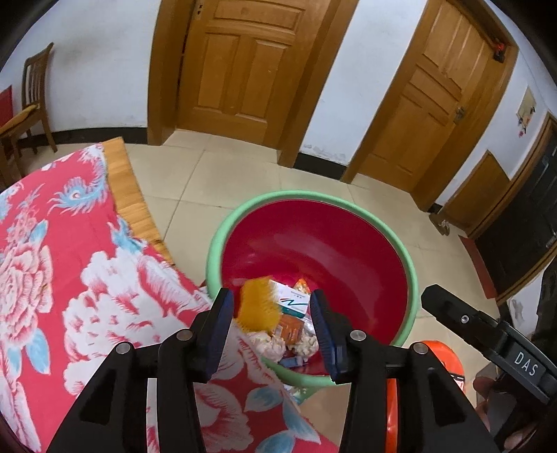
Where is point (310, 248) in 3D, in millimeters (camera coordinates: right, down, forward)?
(65, 18, 377)

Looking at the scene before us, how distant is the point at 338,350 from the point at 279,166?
4.405 ft

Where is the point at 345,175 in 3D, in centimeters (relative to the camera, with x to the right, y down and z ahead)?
(48.7, -42.6, 136.8)

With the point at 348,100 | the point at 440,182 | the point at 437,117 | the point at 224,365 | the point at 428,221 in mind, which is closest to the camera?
the point at 224,365

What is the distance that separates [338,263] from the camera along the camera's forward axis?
36.6 cm

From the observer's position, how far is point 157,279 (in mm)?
146

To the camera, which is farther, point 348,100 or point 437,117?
point 437,117

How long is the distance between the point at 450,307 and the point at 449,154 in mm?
1912

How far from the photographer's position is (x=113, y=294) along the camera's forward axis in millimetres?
127

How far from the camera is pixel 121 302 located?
0.126 meters

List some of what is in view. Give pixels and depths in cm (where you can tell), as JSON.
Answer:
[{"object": "red floral cloth", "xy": [69, 261]}, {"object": "small orange box", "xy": [291, 328], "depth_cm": 35.9}, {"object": "white-and-blue box", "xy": [292, 301], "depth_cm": 39.7}]

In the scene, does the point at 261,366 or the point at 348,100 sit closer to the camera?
the point at 261,366

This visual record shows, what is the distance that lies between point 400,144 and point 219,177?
4.445 feet

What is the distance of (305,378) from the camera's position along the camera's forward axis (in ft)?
0.513

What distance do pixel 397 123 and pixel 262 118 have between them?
97.7 centimetres

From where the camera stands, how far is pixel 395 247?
256mm

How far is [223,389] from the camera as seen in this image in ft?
0.371

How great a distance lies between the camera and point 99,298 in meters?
0.121
